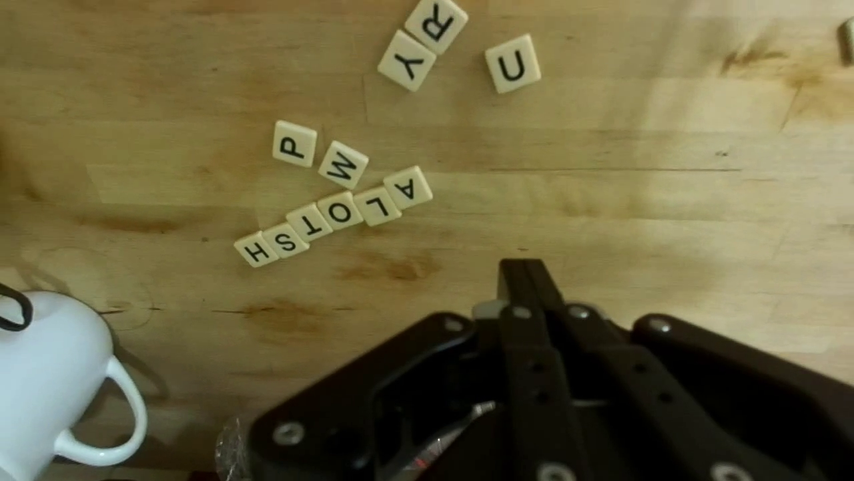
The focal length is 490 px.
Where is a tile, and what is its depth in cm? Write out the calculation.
Position in the image: (407, 61)
Endpoints: (387, 49), (427, 73)
Size in pixels = sqrt((427 - 387)**2 + (73 - 49)**2) = 47 px
True size ~ 1.9 cm
Depth = focal length * true size / size in pixels = 490 * 1.9 / 47 = 19.8 cm
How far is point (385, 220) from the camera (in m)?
0.252
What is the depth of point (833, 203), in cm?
23.4
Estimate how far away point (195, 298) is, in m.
0.300
